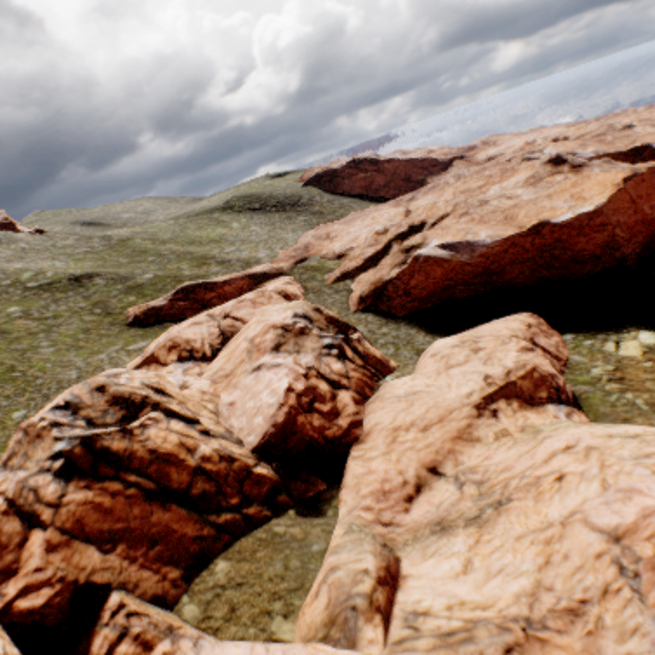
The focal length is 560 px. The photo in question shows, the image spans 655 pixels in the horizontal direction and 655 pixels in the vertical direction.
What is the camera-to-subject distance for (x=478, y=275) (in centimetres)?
5128

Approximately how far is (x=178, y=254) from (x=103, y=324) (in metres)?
19.1

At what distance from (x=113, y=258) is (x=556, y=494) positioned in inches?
2374

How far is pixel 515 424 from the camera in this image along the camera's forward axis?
31917 millimetres

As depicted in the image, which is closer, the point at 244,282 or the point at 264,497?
the point at 264,497

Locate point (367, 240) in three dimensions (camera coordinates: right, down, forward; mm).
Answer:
(4375, -10138, 63914)

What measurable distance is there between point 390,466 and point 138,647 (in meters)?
14.5

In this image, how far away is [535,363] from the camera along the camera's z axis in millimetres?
35449

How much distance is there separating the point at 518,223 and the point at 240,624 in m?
42.1

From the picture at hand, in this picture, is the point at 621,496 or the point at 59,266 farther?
the point at 59,266

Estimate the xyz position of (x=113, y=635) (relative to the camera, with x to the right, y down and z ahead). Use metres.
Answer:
(-8.53, 12.09, 22.17)

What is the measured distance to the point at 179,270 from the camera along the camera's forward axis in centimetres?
6443

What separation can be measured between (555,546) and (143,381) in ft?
74.5

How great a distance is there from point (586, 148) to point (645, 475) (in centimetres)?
6546

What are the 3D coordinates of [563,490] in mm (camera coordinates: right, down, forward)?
(9436, 6514, 23787)

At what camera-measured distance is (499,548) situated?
23.7 metres

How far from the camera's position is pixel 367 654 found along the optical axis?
20.5 metres

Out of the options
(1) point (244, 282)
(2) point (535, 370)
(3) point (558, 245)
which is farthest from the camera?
(1) point (244, 282)

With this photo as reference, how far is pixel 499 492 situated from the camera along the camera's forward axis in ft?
86.1

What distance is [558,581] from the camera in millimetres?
21435

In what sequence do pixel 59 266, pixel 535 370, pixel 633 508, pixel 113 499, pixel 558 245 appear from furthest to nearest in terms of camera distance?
pixel 59 266 > pixel 558 245 > pixel 535 370 > pixel 113 499 > pixel 633 508

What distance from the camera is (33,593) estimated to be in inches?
875

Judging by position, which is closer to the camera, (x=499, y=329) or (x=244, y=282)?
(x=499, y=329)
